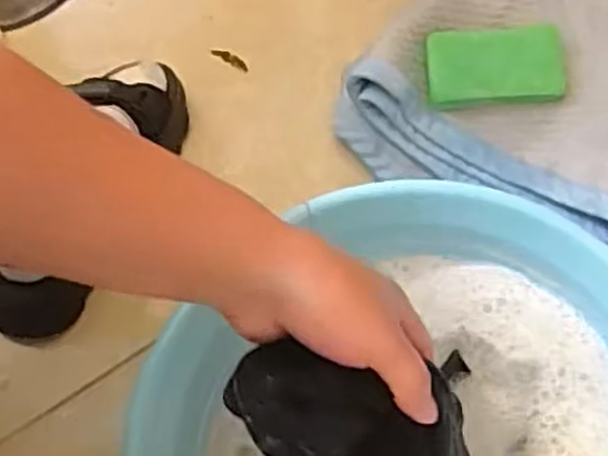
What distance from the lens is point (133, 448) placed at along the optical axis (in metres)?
0.478

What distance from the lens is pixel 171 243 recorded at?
316 millimetres

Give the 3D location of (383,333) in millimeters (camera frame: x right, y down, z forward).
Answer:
(37, 48, 348)

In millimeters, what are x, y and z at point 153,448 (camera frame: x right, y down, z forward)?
(-91, 135, 481)

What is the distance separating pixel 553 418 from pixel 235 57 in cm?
44.8

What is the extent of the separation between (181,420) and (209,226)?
21.0 centimetres

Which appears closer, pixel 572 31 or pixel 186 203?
pixel 186 203

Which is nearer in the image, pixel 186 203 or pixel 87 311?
pixel 186 203

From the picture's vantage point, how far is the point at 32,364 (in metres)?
0.631

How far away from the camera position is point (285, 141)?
0.735m

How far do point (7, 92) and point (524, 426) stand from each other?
0.382 metres

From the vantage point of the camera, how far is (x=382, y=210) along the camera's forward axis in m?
0.538

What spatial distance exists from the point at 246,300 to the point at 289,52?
1.510 feet

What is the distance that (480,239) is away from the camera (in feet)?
1.752

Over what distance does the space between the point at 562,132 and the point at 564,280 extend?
0.167 m

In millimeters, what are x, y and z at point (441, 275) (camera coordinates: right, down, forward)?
(100, 34, 550)

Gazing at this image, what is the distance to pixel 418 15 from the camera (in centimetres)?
67.0

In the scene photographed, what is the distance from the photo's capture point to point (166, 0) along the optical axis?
2.542 ft

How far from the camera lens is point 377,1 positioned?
0.777m

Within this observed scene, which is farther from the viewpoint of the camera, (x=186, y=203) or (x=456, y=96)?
(x=456, y=96)

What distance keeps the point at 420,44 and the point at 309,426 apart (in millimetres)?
422
